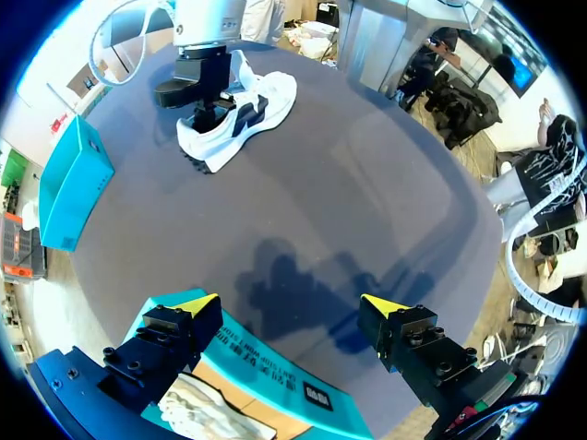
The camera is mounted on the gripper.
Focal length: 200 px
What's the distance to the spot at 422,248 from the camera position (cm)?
From the lens, the spot at 422,248 is about 33 cm away.
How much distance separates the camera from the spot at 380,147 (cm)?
Along the camera's viewing axis, the spot at 380,147 is 38 cm out.
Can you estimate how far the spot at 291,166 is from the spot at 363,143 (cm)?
The distance of the spot at 363,143 from the spot at 291,166 is about 17 cm.
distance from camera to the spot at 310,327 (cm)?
The spot at 310,327 lies at roughly 29 cm from the camera.
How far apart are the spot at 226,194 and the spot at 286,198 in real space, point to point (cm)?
In the real scene, the spot at 226,194 and the spot at 286,198 are separated by 11 cm, point to point.
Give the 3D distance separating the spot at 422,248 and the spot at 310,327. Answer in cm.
distance from the spot at 422,248 to the spot at 310,327 is roughly 27 cm
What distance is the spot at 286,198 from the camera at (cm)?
The spot at 286,198 appears at a camera distance of 34 cm.
